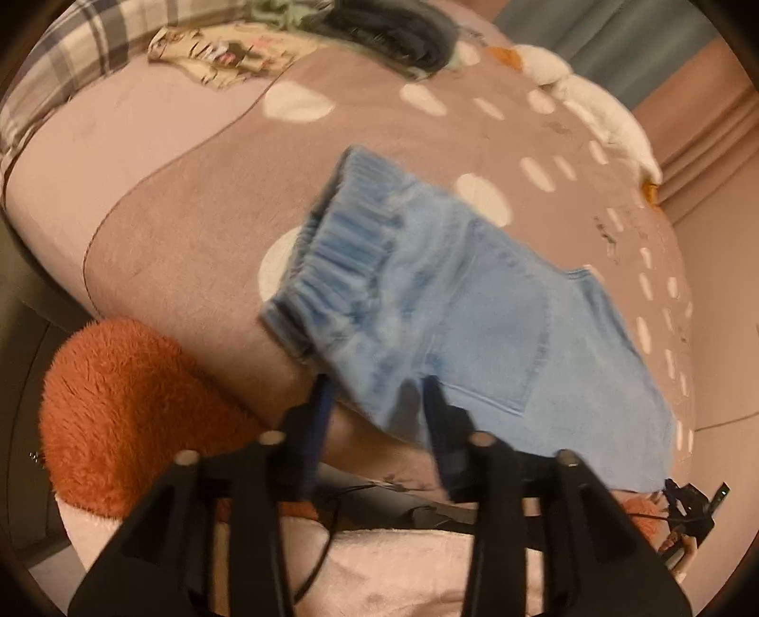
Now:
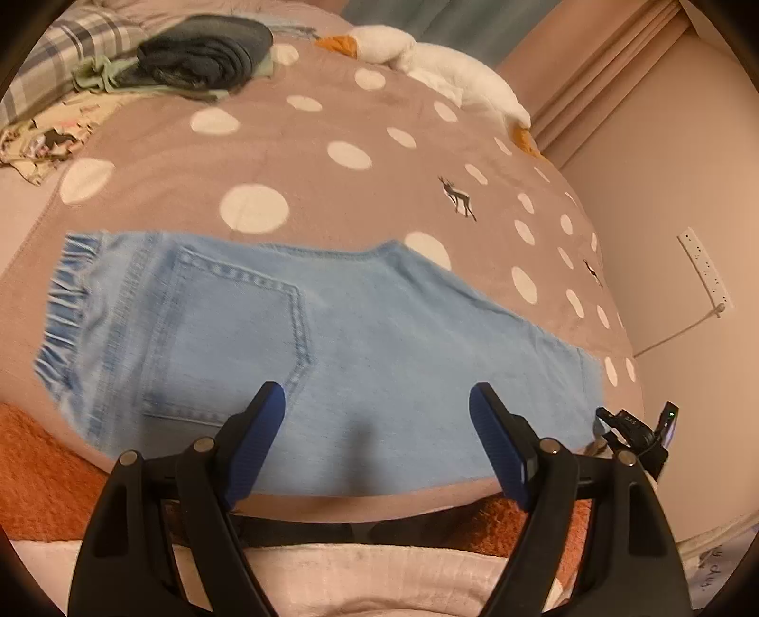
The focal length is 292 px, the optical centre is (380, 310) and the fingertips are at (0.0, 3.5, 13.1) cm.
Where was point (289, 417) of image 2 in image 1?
[527, 403]
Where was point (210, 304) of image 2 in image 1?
[491, 282]
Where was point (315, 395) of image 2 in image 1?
[544, 387]
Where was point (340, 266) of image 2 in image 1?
[559, 280]
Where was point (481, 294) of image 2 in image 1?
[629, 334]
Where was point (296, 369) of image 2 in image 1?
[538, 362]
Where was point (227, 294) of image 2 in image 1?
[505, 277]
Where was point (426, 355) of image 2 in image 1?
[596, 375]
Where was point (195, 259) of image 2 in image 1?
[485, 235]
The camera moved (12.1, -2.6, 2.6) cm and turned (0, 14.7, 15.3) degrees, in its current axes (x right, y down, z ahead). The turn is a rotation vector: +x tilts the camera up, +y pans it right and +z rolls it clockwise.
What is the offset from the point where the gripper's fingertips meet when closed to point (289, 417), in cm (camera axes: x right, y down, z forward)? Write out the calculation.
Same point in image 1: (527, 403)
Lens distortion: too large to triangulate
Depth ~ 16.3 cm
Right of the camera ~ -5.6 cm
Down from the camera ~ 6.5 cm
From the fingertips = (right, down, depth) - fingertips = (-5.6, 6.5, 16.3) - (0.0, 3.5, 13.1) = (-5.6, 3.0, 3.2) cm
Would closing now pinch that exact spot? no
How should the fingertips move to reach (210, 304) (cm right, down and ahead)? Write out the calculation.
Same point in image 1: (491, 282)
Lens distortion: too large to triangulate
Depth ~ 15.6 cm
Right of the camera ~ -10.4 cm
Down from the camera ~ -0.4 cm
From the fingertips = (right, down, depth) - fingertips = (-10.4, -0.4, 15.6) - (0.0, 3.5, 13.1) = (-10.4, -3.9, 2.5) cm
Would closing now pinch that exact spot? no
